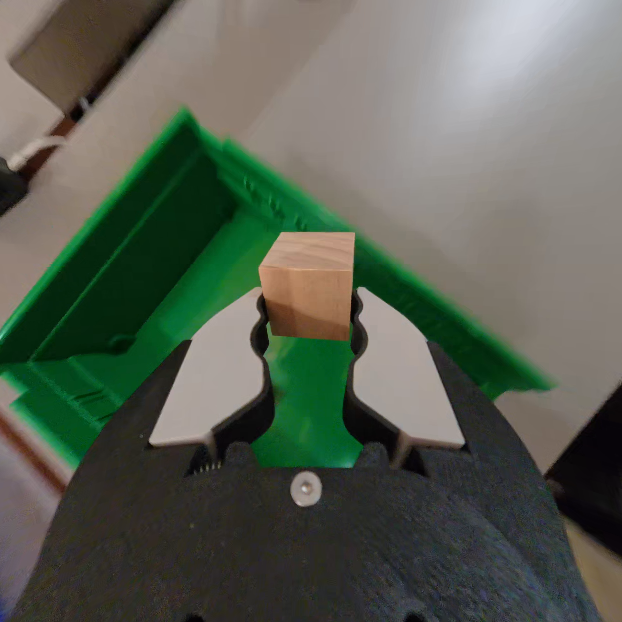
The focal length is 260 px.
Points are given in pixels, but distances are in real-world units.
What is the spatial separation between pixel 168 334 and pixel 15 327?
0.106 m

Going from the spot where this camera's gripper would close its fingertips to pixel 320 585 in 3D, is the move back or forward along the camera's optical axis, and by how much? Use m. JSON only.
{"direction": "back", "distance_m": 0.105}

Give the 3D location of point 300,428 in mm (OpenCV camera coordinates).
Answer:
(-10, 112, 249)

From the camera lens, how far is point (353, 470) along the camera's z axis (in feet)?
0.172

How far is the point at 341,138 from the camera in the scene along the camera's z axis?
0.265 meters

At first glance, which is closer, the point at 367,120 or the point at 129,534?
the point at 129,534

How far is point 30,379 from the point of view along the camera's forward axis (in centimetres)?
17.8

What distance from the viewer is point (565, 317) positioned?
24.6 cm

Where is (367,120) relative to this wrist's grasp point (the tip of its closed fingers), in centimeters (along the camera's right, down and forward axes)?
(5.8, -18.4, 12.1)

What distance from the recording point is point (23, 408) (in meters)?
0.160

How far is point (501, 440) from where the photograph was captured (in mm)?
61

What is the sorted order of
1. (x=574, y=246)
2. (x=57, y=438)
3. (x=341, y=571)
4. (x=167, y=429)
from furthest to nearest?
1. (x=574, y=246)
2. (x=57, y=438)
3. (x=167, y=429)
4. (x=341, y=571)

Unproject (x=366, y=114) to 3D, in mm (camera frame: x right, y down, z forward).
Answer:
(57, -200, 265)

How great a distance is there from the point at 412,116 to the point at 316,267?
0.257 metres

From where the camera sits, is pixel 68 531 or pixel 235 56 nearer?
pixel 68 531

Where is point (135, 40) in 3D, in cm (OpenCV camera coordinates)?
(-19.0, -29.3, 28.3)

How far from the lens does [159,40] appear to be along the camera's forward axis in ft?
0.919

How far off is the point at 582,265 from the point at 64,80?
1.856ft

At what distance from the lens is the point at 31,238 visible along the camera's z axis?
276 mm

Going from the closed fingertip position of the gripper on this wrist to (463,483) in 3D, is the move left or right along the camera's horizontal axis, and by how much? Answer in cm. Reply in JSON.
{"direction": "right", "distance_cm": 3.2}

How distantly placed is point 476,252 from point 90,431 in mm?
347

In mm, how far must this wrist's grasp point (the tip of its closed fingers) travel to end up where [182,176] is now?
138

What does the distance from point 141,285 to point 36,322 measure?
0.070 metres

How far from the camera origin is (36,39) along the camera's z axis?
28.8 cm

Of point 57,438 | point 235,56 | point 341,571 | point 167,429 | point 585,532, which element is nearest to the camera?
point 341,571

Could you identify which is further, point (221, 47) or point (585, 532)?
point (585, 532)
